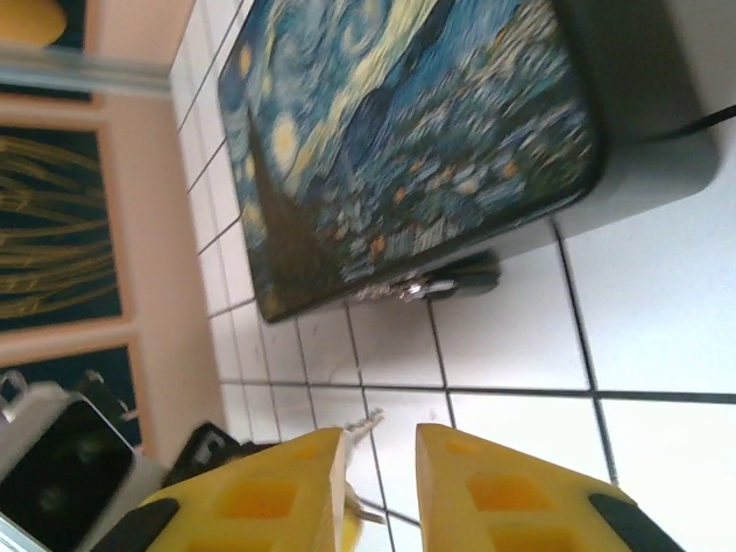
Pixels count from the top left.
- Determine the distance from pixel (613,233) to the padlock at (445,278). Measure in mm. Just the number.
= 75
- Tell me the distance from the viewpoint to the padlock at (445,278). Measure in mm. Just the number.
= 222
- Estimate depth: pixel (638,305). Measure in mm. Just the number.
= 189
